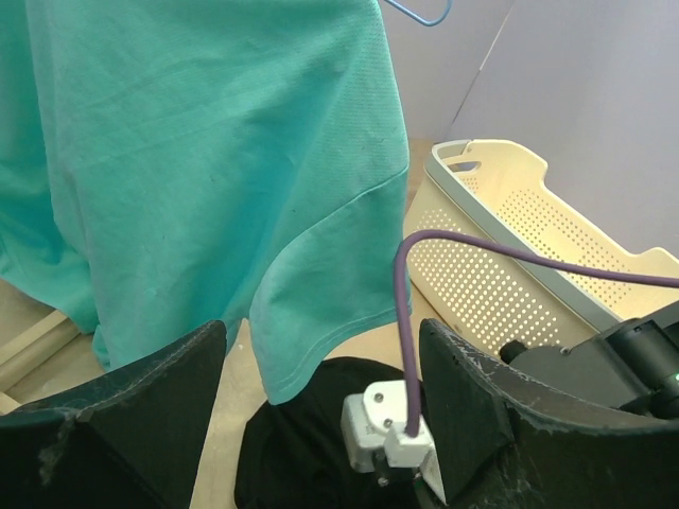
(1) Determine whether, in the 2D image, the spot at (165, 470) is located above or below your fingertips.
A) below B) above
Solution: A)
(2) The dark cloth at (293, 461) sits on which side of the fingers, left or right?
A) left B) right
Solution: A)
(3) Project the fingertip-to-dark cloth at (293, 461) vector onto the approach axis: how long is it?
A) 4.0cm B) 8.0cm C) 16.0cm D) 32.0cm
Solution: A)
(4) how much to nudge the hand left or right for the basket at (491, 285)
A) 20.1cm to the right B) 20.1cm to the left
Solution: A)
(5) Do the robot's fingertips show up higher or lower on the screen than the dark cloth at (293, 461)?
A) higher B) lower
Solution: A)
